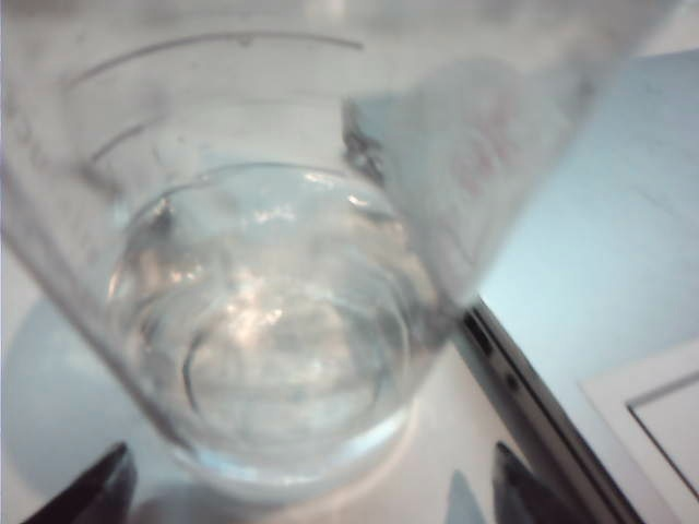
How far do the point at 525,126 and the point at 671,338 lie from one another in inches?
4.06

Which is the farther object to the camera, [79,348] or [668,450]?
[79,348]

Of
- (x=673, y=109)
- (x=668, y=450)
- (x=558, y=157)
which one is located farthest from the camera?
(x=673, y=109)

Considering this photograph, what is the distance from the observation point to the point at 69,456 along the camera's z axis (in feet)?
0.394

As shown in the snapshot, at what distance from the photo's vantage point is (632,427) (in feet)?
0.366

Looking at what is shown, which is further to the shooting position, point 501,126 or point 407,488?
point 501,126

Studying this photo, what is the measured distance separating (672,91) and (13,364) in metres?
0.275

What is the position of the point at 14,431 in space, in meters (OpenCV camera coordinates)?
(-0.085, 0.042, 0.123)

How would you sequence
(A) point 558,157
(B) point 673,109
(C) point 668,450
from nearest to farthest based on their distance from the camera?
1. (C) point 668,450
2. (A) point 558,157
3. (B) point 673,109

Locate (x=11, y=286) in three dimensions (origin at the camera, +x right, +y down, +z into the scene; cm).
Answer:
(-10.8, 0.7, 15.4)

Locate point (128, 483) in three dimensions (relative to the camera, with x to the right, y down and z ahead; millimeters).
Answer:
(-46, 44, 100)

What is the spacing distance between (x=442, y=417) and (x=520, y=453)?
2.1 centimetres

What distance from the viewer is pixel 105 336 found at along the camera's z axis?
0.142 meters

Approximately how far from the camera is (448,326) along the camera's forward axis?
0.478 feet

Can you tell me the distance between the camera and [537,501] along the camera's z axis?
84 mm

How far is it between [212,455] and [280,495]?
0.019 meters

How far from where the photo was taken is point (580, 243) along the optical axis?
0.501 ft

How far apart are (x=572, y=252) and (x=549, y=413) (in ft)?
0.178

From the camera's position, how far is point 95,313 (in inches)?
5.77

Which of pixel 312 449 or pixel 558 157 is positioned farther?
pixel 558 157

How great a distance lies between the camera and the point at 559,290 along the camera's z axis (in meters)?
0.139

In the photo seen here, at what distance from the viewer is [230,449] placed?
0.401ft

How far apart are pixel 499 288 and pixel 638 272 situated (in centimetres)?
4.3
